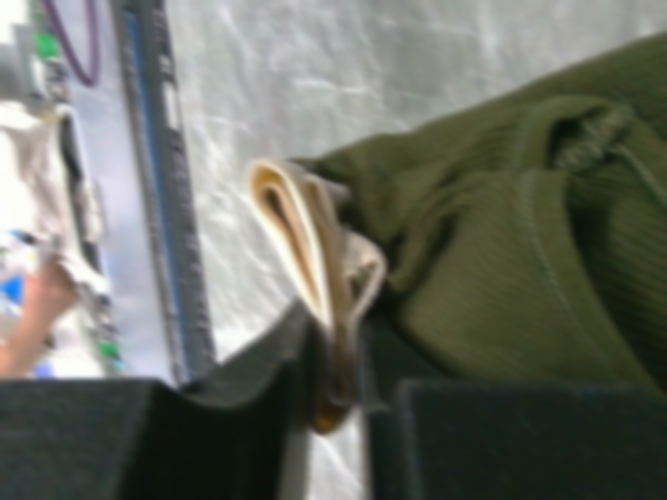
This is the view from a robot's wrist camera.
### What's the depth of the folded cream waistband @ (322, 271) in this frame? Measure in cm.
11.3

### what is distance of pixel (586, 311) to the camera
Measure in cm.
6.4

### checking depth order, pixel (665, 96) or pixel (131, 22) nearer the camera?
pixel (665, 96)

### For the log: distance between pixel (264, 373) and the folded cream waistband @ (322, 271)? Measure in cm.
3.6

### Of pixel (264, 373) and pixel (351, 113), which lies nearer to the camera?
pixel (264, 373)

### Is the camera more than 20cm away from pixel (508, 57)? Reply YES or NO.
NO.

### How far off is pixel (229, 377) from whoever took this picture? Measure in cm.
8.0

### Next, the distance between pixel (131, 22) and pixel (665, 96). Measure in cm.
36.7

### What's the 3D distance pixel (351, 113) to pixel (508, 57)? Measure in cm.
6.0

